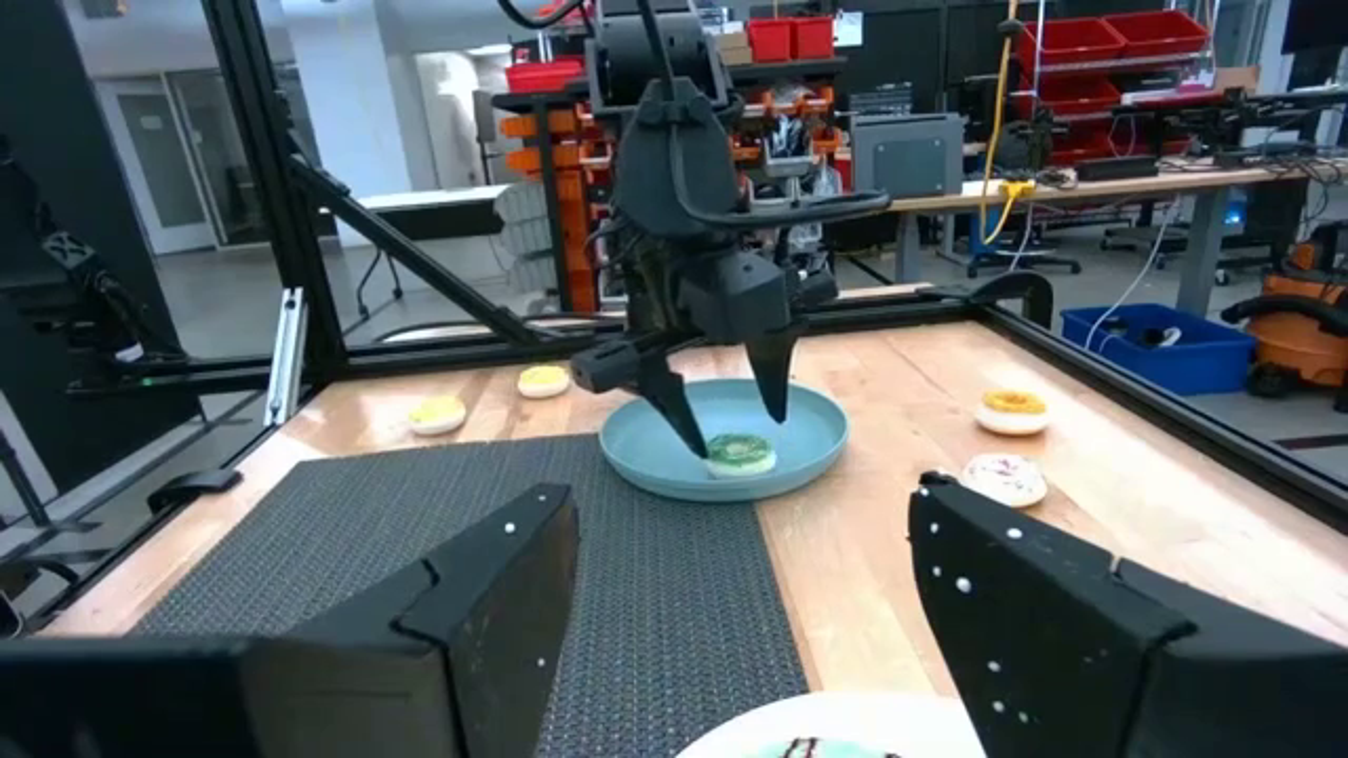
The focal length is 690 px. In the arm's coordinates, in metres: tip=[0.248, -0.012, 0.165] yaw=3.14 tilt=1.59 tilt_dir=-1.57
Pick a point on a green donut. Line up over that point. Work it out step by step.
Green donut: at (736, 447)
Where the gripper would land: below the picture
Offset right in the picture ≈ 0.014 m
Offset up in the picture ≈ 0.347 m
Picture right, in the arm's axes = (cos(yaw), sin(yaw)) = (cos(3.14), sin(3.14)) = (-1.000, 0.002)
Picture up, in the arm's axes = (-sin(yaw), cos(yaw)) = (-0.002, -1.000)
Move = offset right × picture right + offset up × picture up = 0.014 × (-1.000, 0.002) + 0.347 × (-0.002, -1.000) = (-0.015, -0.347) m
New position = tip + move = (0.248, -0.012) + (-0.015, -0.347) = (0.233, -0.359) m
Distance to move = √((-0.015)² + (-0.347)²) = 0.347 m
Already lined up (within 0.02 m)? 0.347 ≥ 0.02, so no
